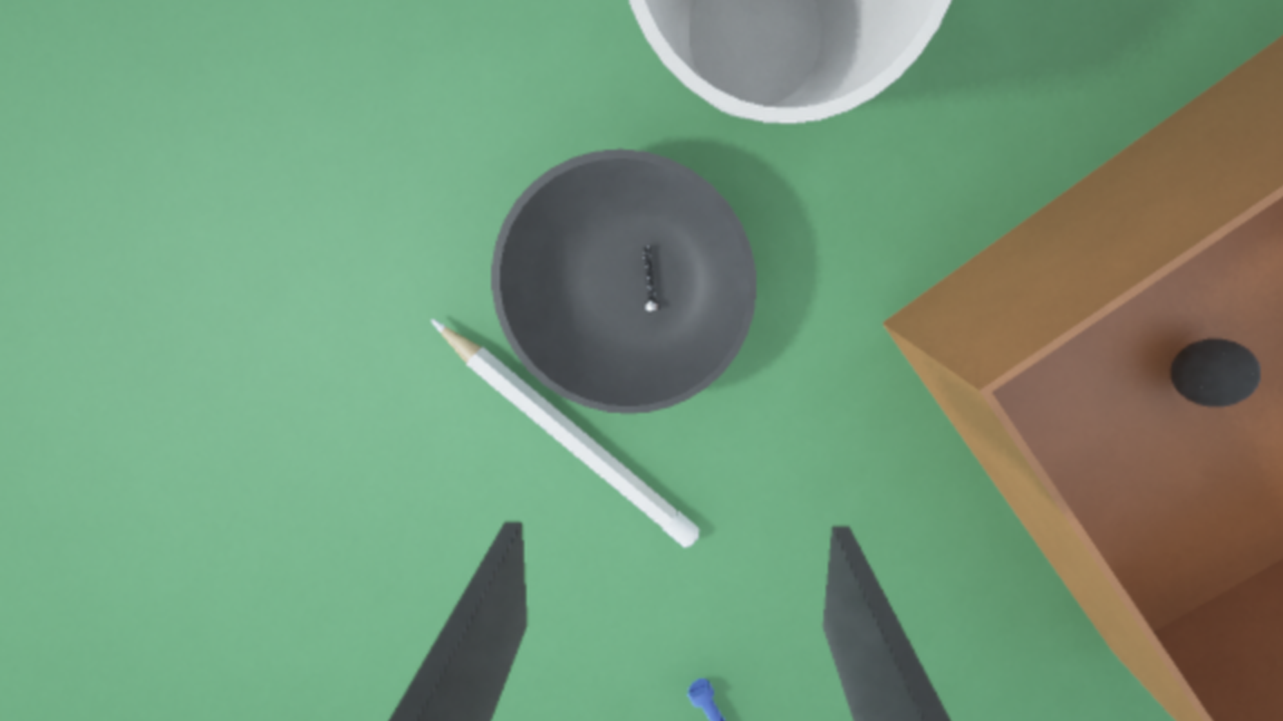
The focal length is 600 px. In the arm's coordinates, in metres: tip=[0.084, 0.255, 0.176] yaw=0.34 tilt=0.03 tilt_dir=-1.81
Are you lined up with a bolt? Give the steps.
Bolt: at (650, 282)
Going straight down, the gripper lands at: (686, 400)
Gap right in the image ≈ -0.014 m
Gap up in the image ≈ 0.041 m
Image right, in the arm's axes = (cos(yaw), sin(yaw)) = (cos(0.34), sin(0.34)) = (0.943, 0.333)
Image up, in the arm's axes = (-sin(yaw), cos(yaw)) = (-0.333, 0.943)
Move = gap right * image right + gap up * image up = -0.014 * (0.943, 0.333) + 0.041 * (-0.333, 0.943) = (-0.027, 0.034) m
New position = tip + move = (0.084, 0.255) + (-0.027, 0.034) = (0.057, 0.289) m
Length of the move = sqrt((-0.027)^2 + 0.034^2) = 0.043 m
Lined up (within 0.02 m)? 0.043 >= 0.02, so no
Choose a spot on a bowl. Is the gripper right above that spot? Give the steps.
Bowl: at (601, 286)
Going straight down, the gripper lands at: (686, 400)
Gap right in the image ≈ -0.033 m
Gap up in the image ≈ 0.038 m
Image right, in the arm's axes = (cos(yaw), sin(yaw)) = (cos(0.34), sin(0.34)) = (0.943, 0.333)
Image up, in the arm's axes = (-sin(yaw), cos(yaw)) = (-0.333, 0.943)
Move = gap right * image right + gap up * image up = -0.033 * (0.943, 0.333) + 0.038 * (-0.333, 0.943) = (-0.044, 0.025) m
New position = tip + move = (0.084, 0.255) + (-0.044, 0.025) = (0.040, 0.280) m
Length of the move = sqrt((-0.044)^2 + 0.025^2) = 0.051 m
Lined up (within 0.02 m)? 0.051 >= 0.02, so no
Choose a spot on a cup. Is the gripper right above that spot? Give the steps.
Cup: at (788, 30)
Going straight down, the gripper lands at: (686, 400)
Gap right in the image ≈ 0.033 m
Gap up in the image ≈ 0.128 m
Image right, in the arm's axes = (cos(yaw), sin(yaw)) = (cos(0.34), sin(0.34)) = (0.943, 0.333)
Image up, in the arm's axes = (-sin(yaw), cos(yaw)) = (-0.333, 0.943)
Move = gap right * image right + gap up * image up = 0.033 * (0.943, 0.333) + 0.128 * (-0.333, 0.943) = (-0.012, 0.132) m
New position = tip + move = (0.084, 0.255) + (-0.012, 0.132) = (0.072, 0.387) m
Length of the move = sqrt((-0.012)^2 + 0.132^2) = 0.133 m
Lined up (within 0.02 m)? 0.133 >= 0.02, so no
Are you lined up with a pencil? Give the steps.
Pencil: at (572, 436)
Going straight down, the gripper lands at: (686, 400)
Gap right in the image ≈ -0.046 m
Gap up in the image ≈ -0.022 m
Image right, in the arm's axes = (cos(yaw), sin(yaw)) = (cos(0.34), sin(0.34)) = (0.943, 0.333)
Image up, in the arm's axes = (-sin(yaw), cos(yaw)) = (-0.333, 0.943)
Move = gap right * image right + gap up * image up = -0.046 * (0.943, 0.333) + (-0.022) * (-0.333, 0.943) = (-0.036, -0.036) m
New position = tip + move = (0.084, 0.255) + (-0.036, -0.036) = (0.048, 0.219) m
Length of the move = sqrt((-0.036)^2 + (-0.036)^2) = 0.051 m
Lined up (within 0.02 m)? 0.051 >= 0.02, so no
